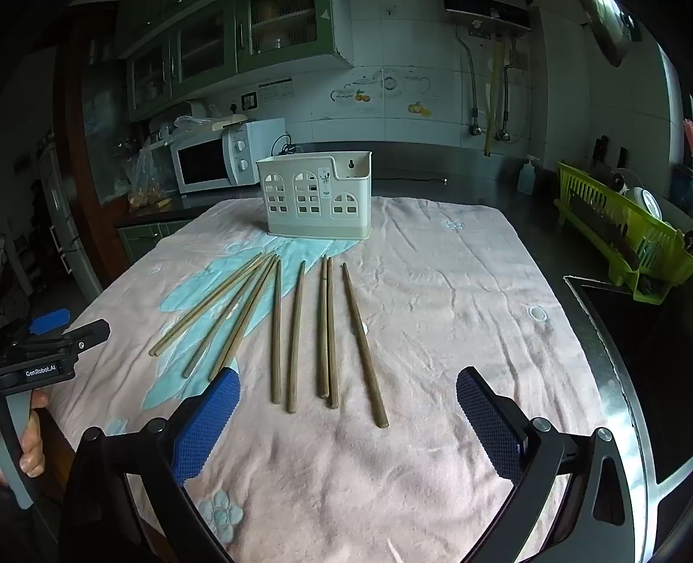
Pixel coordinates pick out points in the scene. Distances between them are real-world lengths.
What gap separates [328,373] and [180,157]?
1.15 metres

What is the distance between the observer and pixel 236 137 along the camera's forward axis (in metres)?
0.77

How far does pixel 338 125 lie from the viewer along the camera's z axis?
3.329ft

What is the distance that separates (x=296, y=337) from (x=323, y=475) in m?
0.14

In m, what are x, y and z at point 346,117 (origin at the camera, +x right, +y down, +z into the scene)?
(0.003, -0.778, 0.982)

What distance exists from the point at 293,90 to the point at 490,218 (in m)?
1.03

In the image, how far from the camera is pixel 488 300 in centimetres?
30.3

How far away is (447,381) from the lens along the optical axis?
21.9 cm

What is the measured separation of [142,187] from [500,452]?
1474mm

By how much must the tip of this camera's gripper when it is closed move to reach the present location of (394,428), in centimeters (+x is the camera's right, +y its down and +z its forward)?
(3.8, 6.9, 6.0)

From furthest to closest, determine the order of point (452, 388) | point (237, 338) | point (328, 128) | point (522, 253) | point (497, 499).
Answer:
point (328, 128) → point (522, 253) → point (237, 338) → point (452, 388) → point (497, 499)

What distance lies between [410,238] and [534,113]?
978 mm

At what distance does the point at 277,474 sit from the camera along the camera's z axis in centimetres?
16.1

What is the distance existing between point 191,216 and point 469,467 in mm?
1026

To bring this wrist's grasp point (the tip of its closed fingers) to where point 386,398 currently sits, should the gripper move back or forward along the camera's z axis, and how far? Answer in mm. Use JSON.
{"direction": "forward", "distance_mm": 83}

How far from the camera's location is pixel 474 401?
89mm

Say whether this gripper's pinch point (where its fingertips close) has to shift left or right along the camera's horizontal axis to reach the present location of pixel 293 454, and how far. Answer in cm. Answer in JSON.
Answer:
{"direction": "left", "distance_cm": 4.0}

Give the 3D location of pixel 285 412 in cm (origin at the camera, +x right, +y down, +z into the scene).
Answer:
(-5.1, 9.9, 20.6)

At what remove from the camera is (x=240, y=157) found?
32.41 inches

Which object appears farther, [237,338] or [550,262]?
[550,262]

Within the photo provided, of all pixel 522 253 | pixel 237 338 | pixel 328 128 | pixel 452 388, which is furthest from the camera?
pixel 328 128

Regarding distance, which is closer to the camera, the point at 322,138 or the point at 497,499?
the point at 497,499

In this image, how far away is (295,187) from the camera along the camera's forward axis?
1.355 feet

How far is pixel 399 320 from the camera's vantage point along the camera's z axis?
0.945 ft

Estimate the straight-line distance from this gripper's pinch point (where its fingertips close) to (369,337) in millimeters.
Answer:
143

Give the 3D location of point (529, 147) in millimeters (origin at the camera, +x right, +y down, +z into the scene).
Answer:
(799, -638, 821)

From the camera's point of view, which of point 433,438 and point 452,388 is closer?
point 433,438
